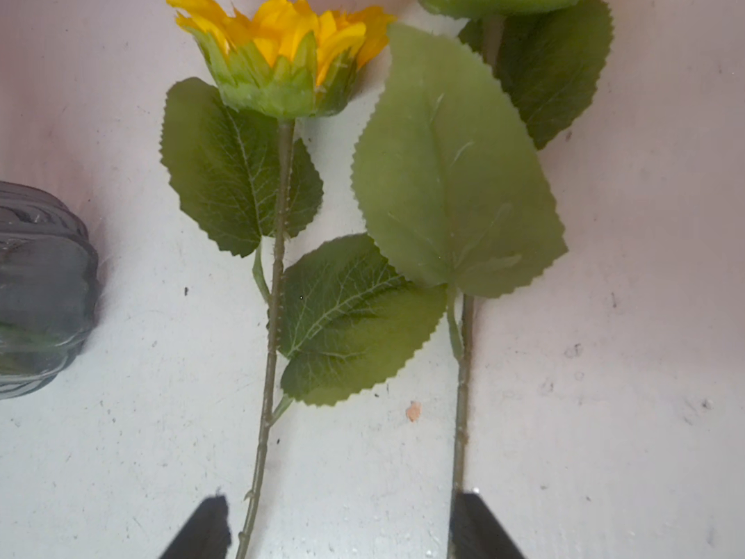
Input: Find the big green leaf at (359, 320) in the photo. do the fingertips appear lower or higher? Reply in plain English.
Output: The fingertips are lower in the photo.
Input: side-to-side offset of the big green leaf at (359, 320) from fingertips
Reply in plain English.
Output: Should be 0.5 centimetres to the right.
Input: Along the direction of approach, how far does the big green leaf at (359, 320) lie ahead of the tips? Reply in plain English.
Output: Looks like 8.5 centimetres.
